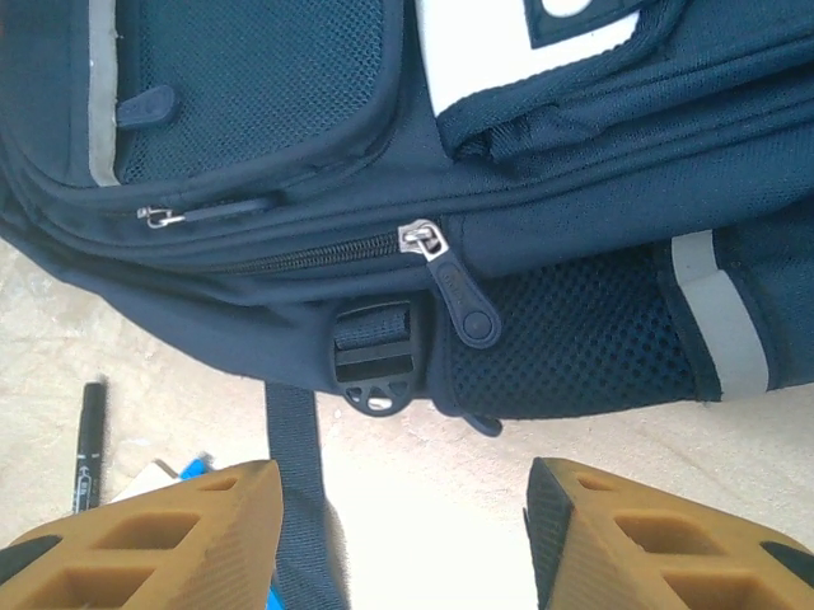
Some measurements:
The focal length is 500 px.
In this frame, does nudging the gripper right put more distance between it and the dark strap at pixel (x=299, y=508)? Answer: yes
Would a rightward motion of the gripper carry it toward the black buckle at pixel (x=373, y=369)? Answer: no
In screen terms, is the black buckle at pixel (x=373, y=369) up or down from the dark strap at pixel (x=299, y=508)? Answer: up
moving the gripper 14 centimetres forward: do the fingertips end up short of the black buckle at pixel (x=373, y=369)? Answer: no
